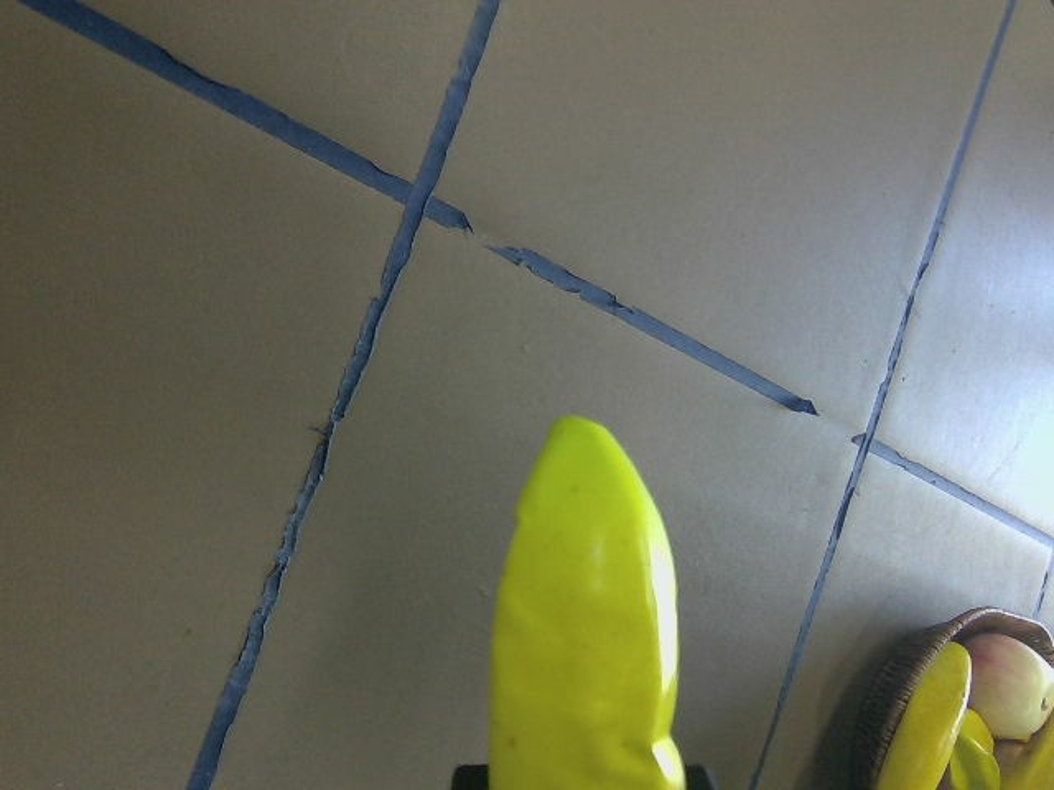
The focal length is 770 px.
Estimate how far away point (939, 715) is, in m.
0.562
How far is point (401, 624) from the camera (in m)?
0.368
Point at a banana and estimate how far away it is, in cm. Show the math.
Position in the image: (583, 673)
Endpoints: (498, 604), (674, 604)
Size in pixels = 674 − 498 = 176 px
Real size ≈ 3.1 cm
Depth = focal length × real size ÷ size in pixels = 770 × 3.1 ÷ 176 = 13.6 cm
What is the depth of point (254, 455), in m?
0.317
